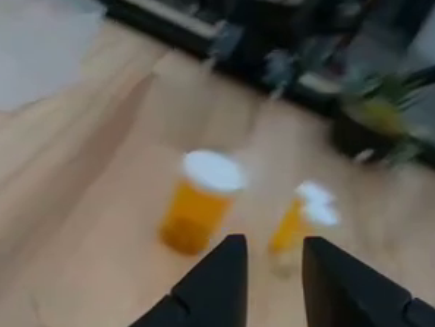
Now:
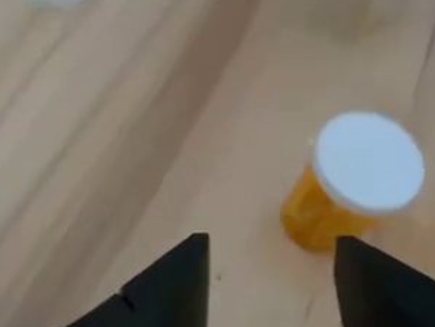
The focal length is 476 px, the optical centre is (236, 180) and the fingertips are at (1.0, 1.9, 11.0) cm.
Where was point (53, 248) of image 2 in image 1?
out of view
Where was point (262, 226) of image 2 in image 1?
[146, 236]
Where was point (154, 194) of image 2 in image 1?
[70, 214]
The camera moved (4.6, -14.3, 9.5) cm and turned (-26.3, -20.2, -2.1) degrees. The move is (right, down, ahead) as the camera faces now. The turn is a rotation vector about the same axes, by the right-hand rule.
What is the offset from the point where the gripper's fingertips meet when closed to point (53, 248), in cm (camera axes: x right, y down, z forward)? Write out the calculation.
In image 1: out of view, so can't triangulate
Depth: about 21.8 cm
Right of the camera = (x - centre x) * depth / focal length = (53 - 236) * 21.8 / 476 = -8.4 cm
Down from the camera = (y - centre y) * depth / focal length = (248 - 180) * 21.8 / 476 = 3.1 cm
From the fingertips = (right, down, depth) - fingertips = (-8.4, 3.1, 21.8) - (1.0, 1.9, 11.0) = (-9.4, 1.2, 10.8) cm
Would the fingertips close on that exact spot? no
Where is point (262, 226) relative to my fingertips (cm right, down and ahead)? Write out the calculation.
In image 1: (146, 236)
Lens distortion: small
Corrected for the turn = (146, 236) rotated by (26.3, 20.2, 2.1) degrees = (321, 8)
Parallax in y = 8 - 226 = -218 px
Pixels from centre = 8 - 180 = -172 px
Depth = (focal length * move down - pixels from centre * move ahead) / parallax = (476 * (-14.3) - (-172) * 9.5) / (-218) = (-6806.8 - (-1634)) / (-218) = -5172.8 / (-218) = 23.7 cm
Right of the camera = (x - centre x) * depth / focal length = (262 - 236) * 23.7 / 476 = 1.3 cm
Down from the camera = (y - centre y) * depth / focal length = (226 - 180) * 23.7 / 476 = 2.3 cm
From the fingertips = (right, down, depth) - fingertips = (1.3, 2.3, 23.7) - (1.0, 1.9, 11.0) = (0.3, 0.4, 12.7) cm
Would the fingertips close on that exact spot? no
